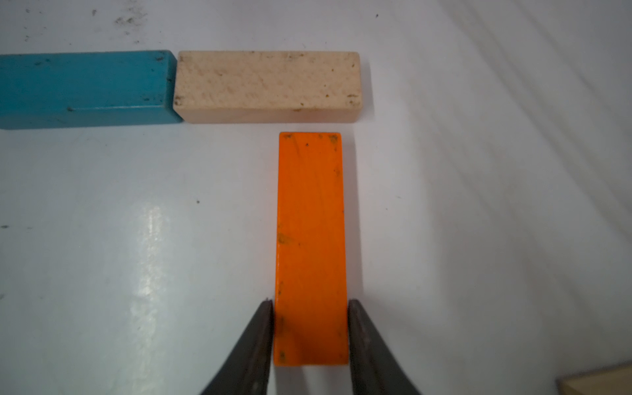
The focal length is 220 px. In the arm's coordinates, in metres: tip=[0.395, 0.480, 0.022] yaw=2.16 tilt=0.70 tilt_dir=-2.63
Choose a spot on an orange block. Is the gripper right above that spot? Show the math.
Orange block: at (309, 222)
Spot straight below the gripper: (310, 315)
Gap right in the picture ≈ -0.001 m
Gap up in the picture ≈ 0.037 m
Picture right, in the arm's axes = (cos(yaw), sin(yaw)) = (cos(2.16), sin(2.16)) = (-0.556, 0.831)
Picture up, in the arm's axes = (-sin(yaw), cos(yaw)) = (-0.831, -0.556)
Move = gap right · picture right + gap up · picture up = -0.001 · (-0.556, 0.831) + 0.037 · (-0.831, -0.556) = (-0.030, -0.021) m
Target = tip + move = (0.395, 0.480) + (-0.030, -0.021) = (0.365, 0.459) m
Length of the move = √((-0.030)² + (-0.021)²) = 0.037 m
Lined up (within 0.02 m)? 0.037 ≥ 0.02, so no
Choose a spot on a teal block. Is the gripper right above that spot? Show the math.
Teal block: at (82, 85)
Spot straight below the gripper: (310, 315)
Gap right in the picture ≈ -0.106 m
Gap up in the picture ≈ 0.094 m
Picture right, in the arm's axes = (cos(yaw), sin(yaw)) = (cos(2.16), sin(2.16)) = (-0.556, 0.831)
Picture up, in the arm's axes = (-sin(yaw), cos(yaw)) = (-0.831, -0.556)
Move = gap right · picture right + gap up · picture up = -0.106 · (-0.556, 0.831) + 0.094 · (-0.831, -0.556) = (-0.019, -0.140) m
Target = tip + move = (0.395, 0.480) + (-0.019, -0.140) = (0.376, 0.340) m
Length of the move = √((-0.019)² + (-0.140)²) = 0.141 m
Lined up (within 0.02 m)? 0.141 ≥ 0.02, so no
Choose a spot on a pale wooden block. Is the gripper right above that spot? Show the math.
Pale wooden block: at (266, 82)
Spot straight below the gripper: (310, 315)
Gap right in the picture ≈ -0.022 m
Gap up in the picture ≈ 0.097 m
Picture right, in the arm's axes = (cos(yaw), sin(yaw)) = (cos(2.16), sin(2.16)) = (-0.556, 0.831)
Picture up, in the arm's axes = (-sin(yaw), cos(yaw)) = (-0.831, -0.556)
Move = gap right · picture right + gap up · picture up = -0.022 · (-0.556, 0.831) + 0.097 · (-0.831, -0.556) = (-0.068, -0.072) m
Target = tip + move = (0.395, 0.480) + (-0.068, -0.072) = (0.327, 0.408) m
Length of the move = √((-0.068)² + (-0.072)²) = 0.099 m
Lined up (within 0.02 m)? 0.099 ≥ 0.02, so no
